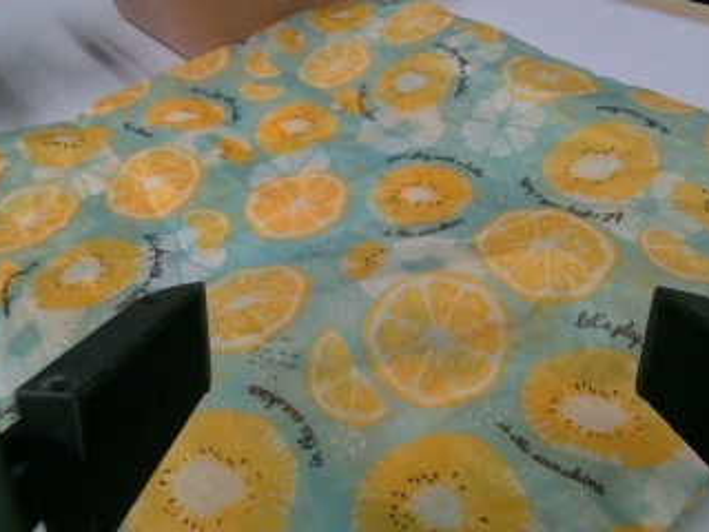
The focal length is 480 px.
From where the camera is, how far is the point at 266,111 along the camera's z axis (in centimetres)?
29.3

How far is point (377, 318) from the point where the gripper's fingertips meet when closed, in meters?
0.072

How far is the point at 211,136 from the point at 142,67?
0.418ft

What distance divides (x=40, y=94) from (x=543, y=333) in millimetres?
368

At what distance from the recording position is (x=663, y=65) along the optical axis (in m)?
0.300

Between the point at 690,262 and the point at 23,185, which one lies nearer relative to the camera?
the point at 690,262

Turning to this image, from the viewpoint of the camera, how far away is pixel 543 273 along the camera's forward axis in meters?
0.185

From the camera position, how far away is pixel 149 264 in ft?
0.704

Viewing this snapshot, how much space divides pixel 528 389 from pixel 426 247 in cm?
7.2

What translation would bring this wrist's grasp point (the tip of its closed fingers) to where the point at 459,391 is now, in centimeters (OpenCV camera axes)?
(2.2, 3.6, 4.8)

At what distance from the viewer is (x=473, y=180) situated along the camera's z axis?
0.229 meters

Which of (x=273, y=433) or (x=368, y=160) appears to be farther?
(x=368, y=160)

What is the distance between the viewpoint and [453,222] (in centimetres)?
21.1

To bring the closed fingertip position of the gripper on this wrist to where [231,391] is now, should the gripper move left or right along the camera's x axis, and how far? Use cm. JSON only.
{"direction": "left", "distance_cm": 5.6}

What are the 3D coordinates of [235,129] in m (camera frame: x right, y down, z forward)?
(-0.069, -0.079, 0.283)

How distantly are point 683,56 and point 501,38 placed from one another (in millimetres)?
123

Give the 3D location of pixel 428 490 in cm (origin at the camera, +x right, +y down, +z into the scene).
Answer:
(2.2, 6.6, 14.1)

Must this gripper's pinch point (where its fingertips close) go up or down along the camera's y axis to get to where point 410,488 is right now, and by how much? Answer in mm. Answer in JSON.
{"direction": "down", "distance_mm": 60}

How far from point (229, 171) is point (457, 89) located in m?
0.137

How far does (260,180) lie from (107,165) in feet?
0.296

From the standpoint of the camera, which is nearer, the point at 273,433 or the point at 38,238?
the point at 273,433

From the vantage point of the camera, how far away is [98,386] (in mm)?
63

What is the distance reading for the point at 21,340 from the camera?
19.4 centimetres

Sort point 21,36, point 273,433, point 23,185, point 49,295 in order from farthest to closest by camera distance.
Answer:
point 21,36 → point 23,185 → point 49,295 → point 273,433

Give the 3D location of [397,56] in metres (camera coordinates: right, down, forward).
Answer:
(0.028, -0.134, 0.306)

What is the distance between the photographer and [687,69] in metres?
0.294

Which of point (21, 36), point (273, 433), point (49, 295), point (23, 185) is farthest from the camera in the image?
point (21, 36)
